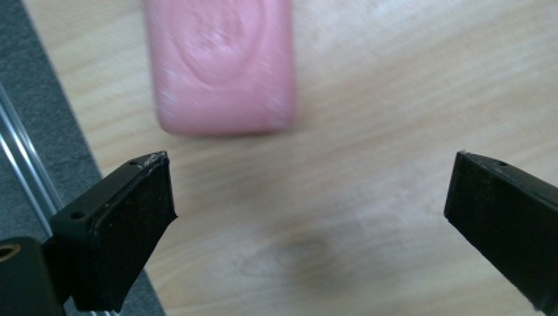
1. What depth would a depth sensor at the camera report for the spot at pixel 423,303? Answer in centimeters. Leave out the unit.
15.3
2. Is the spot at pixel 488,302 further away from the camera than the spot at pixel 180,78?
yes
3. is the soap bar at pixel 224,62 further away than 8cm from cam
yes
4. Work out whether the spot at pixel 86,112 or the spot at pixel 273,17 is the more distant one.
spot at pixel 86,112
